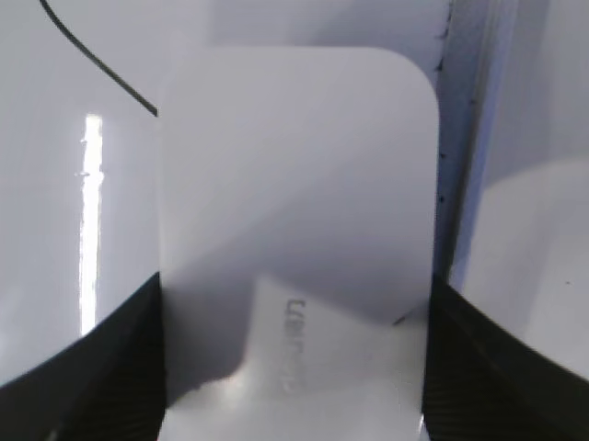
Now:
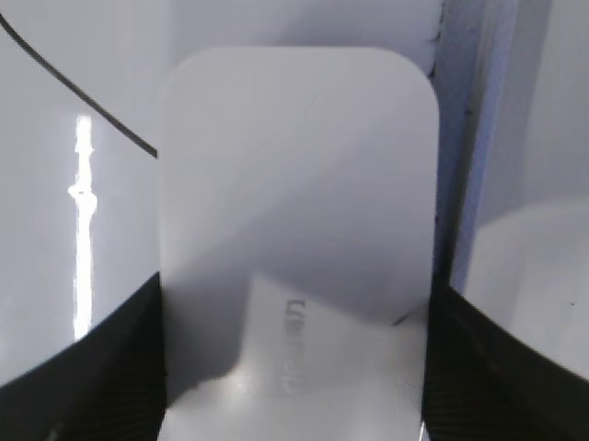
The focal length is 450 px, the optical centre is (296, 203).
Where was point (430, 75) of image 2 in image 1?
[437, 69]
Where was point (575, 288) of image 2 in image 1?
[569, 265]
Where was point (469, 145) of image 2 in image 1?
[473, 132]
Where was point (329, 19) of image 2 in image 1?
[349, 17]
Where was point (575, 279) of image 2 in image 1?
[569, 257]
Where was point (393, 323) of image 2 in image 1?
moved
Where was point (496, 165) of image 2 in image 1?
[497, 152]
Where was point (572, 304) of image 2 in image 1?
[566, 280]
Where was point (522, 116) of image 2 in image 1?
[521, 107]
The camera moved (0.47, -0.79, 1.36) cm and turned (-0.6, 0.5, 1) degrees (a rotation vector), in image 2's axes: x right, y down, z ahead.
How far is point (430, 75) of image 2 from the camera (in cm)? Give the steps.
Same point in image 1: (437, 69)
Lens distortion: small
With the camera's turn undone = (437, 69) rotated by (0.6, -0.5, -1) degrees = (431, 62)
Disparity in y = 62 - 75 = -13 px
Pixels from centre = 62 - 203 = -141 px
Depth = (focal length × move down - pixels from centre × move ahead) / disparity = (450 × (-0.79) - (-141) × 1.36) / (-13) = (-355.5 - (-191.76)) / (-13) = -163.74 / (-13) = 12.6 cm
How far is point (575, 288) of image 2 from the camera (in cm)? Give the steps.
Same point in image 1: (569, 265)
Lens distortion: small
With the camera's turn undone = (569, 265) rotated by (0.6, -0.5, -1) degrees = (564, 255)
Disparity in y = 255 - 288 = -33 px
Pixels from centre = 255 - 203 = 52 px
Depth = (focal length × move down - pixels from centre × move ahead) / disparity = (450 × (-0.79) - 52 × 1.36) / (-33) = (-355.5 - 70.72) / (-33) = -426.22 / (-33) = 12.9 cm
